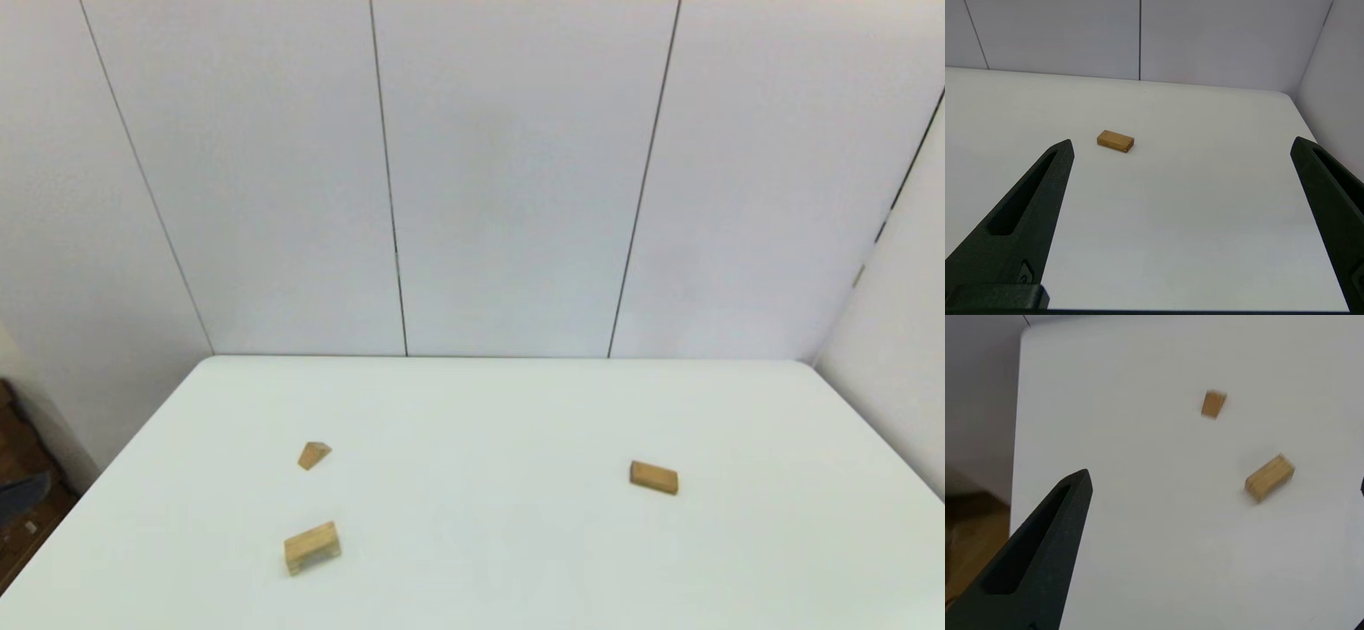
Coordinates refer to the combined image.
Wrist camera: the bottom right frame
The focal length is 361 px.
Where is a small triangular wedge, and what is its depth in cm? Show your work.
Position in the image: (1213, 404)
Edges: (1209, 417), (1217, 391)
Span in pixels = √((1217 - 1209)² + (417 - 391)²) = 27 px
Real span ≈ 4.0 cm
Depth = focal length · real span / span in pixels = 361 · 4.0 / 27 = 53.5 cm
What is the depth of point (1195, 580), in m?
0.45
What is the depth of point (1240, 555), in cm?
45.8
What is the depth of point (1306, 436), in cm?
51.9
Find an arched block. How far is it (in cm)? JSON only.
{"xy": [1269, 477], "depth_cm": 46.4}
